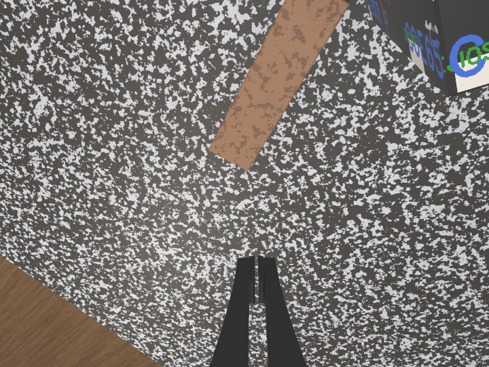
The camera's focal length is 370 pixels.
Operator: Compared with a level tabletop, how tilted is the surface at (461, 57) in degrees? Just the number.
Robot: 0
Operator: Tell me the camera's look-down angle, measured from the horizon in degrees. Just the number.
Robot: 58
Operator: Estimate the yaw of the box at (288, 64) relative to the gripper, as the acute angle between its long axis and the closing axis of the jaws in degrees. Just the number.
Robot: 61
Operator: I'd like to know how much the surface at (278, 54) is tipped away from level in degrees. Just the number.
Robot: 0
